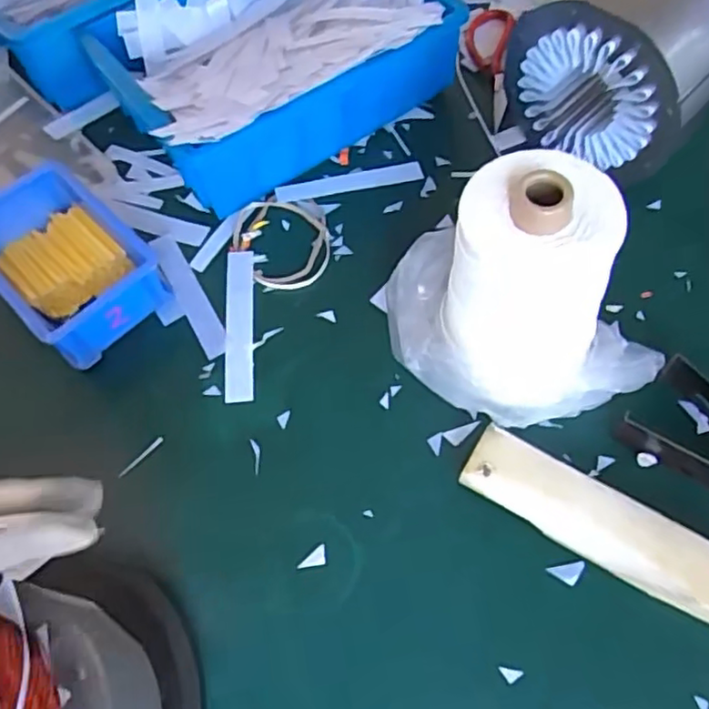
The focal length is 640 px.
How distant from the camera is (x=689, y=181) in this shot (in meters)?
0.540

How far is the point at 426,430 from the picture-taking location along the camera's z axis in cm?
44.9

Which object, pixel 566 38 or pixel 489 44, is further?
pixel 489 44

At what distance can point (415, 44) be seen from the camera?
1.667 ft

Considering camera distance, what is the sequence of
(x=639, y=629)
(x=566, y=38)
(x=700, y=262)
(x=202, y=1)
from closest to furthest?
(x=639, y=629)
(x=566, y=38)
(x=700, y=262)
(x=202, y=1)

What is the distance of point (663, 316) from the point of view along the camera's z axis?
47.8cm

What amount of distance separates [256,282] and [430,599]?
10.53 inches

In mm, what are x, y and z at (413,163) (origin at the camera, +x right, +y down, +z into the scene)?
(52, -168, 561)

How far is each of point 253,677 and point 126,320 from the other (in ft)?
0.865

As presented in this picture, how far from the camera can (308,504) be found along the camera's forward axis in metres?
0.432

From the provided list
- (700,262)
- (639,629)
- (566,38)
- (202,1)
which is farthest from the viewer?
(202,1)

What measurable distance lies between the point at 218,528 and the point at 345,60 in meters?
0.351

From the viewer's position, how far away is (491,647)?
0.386 meters

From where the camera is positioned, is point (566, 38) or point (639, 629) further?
point (566, 38)

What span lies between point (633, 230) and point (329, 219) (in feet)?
0.813

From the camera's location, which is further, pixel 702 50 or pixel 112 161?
pixel 112 161

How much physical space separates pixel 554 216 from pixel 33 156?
1.599 feet

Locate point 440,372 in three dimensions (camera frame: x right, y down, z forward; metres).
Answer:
(0.054, 0.011, 0.403)

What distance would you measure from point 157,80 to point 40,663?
43.7 cm

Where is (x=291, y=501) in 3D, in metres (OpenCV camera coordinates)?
(-0.042, 0.097, 0.434)

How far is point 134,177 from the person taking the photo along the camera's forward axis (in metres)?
0.574

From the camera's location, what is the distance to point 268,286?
0.512 m

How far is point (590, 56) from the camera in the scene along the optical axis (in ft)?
1.476
